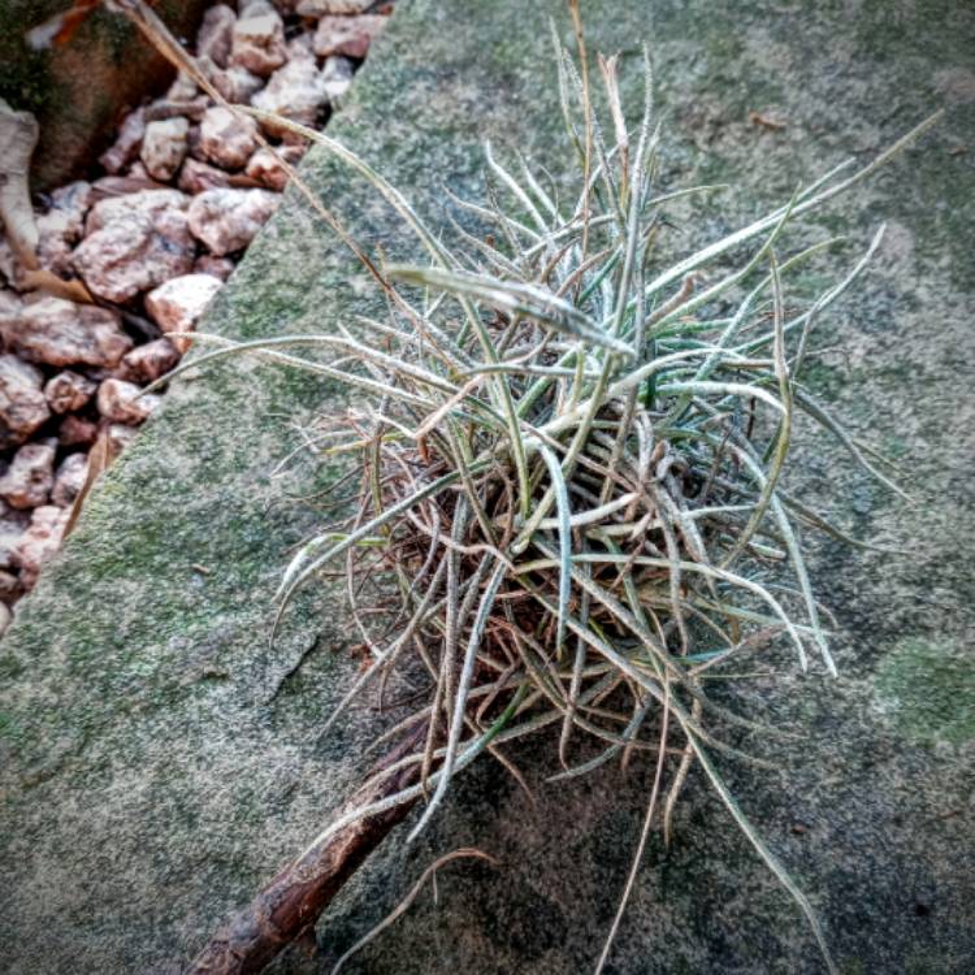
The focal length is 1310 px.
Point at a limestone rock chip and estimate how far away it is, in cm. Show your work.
Pixel: (135, 254)
Opposite edges: (81, 273), (190, 235)
Span in the image = √((190 - 81)² + (273 - 235)²) = 115 px
Actual span ≈ 2.5 cm
Depth = focal length · actual span / span in the image = 1310 · 2.5 / 115 = 28.5 cm
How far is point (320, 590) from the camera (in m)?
0.230
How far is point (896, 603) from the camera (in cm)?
22.3
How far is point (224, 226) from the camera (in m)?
0.284
